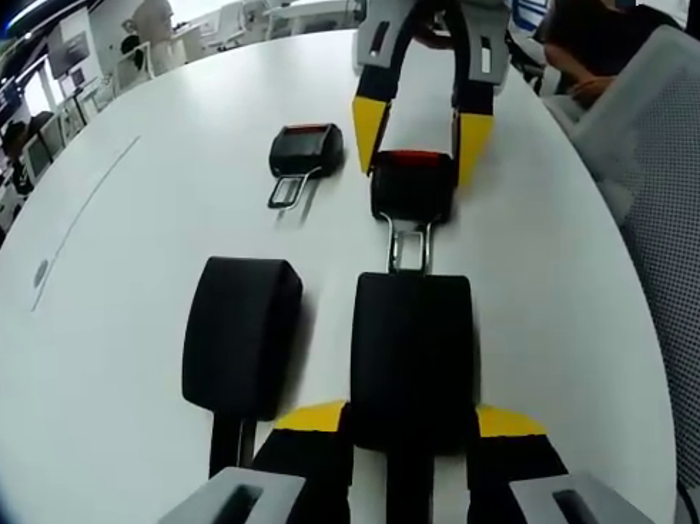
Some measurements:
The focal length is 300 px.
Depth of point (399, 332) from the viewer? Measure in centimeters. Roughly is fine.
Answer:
About 11 cm
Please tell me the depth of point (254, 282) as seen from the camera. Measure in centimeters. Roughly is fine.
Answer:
About 14 cm
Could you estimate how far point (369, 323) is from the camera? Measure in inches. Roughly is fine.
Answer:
About 5 in
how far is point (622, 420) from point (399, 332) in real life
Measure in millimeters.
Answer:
About 142 mm
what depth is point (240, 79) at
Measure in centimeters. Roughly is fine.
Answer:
About 40 cm
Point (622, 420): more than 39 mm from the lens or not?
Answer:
Yes
